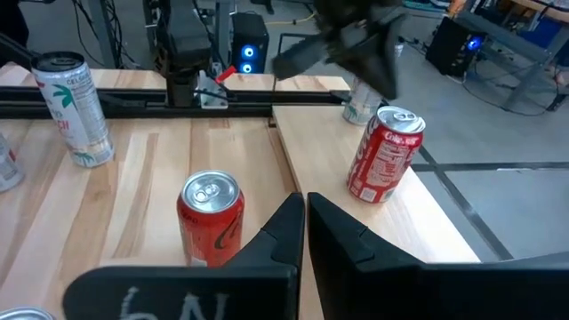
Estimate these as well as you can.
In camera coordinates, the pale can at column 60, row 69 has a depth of 340 mm.
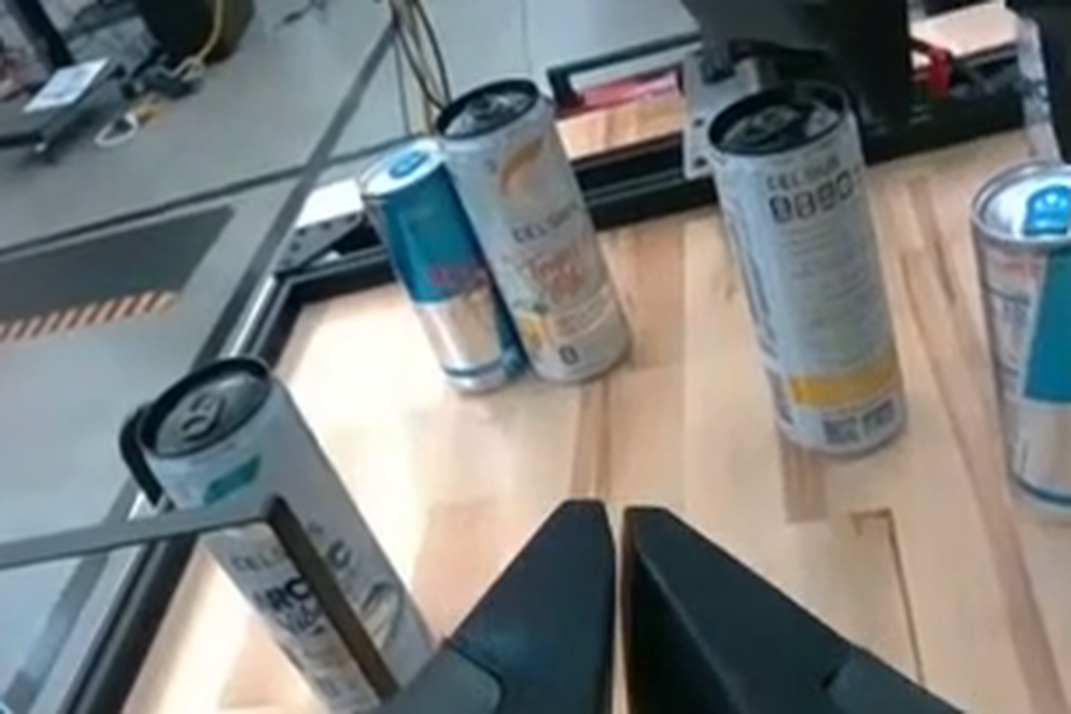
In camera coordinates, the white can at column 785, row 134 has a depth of 423 mm.
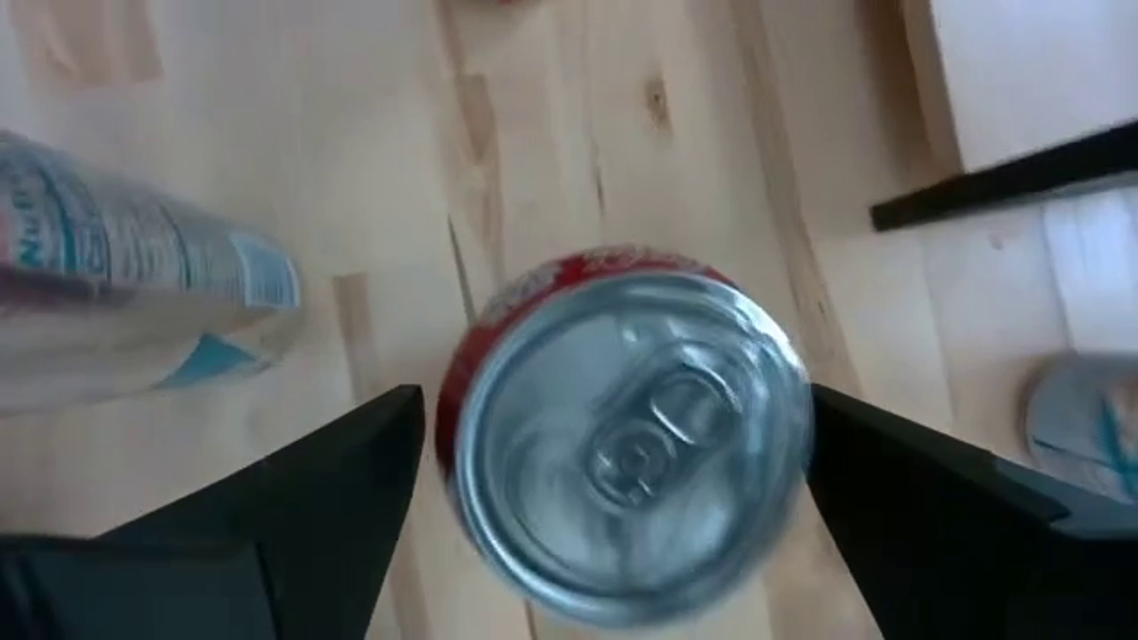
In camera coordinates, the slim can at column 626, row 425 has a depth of 86 mm.
